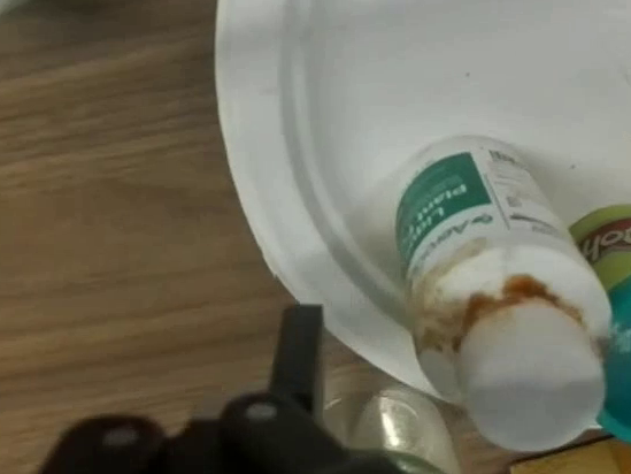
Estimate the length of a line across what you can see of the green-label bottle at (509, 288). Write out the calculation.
Real size ≈ 4.0 cm
Opposite edges: (413, 346), (578, 248)
Size in the image = √((578 − 413)² + (346 − 248)²) = 192 px
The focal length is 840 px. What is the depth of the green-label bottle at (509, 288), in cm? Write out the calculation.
Distance = focal length × real size / size in the image = 840 × 4.0 / 192 = 17.5 cm
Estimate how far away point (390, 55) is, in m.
0.223
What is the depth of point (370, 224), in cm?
24.0
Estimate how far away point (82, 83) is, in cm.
22.9
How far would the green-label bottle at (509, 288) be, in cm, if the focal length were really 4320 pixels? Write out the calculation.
Distance = focal length × real size / size in the image = 4320 × 4.0 / 192 = 90.0 cm
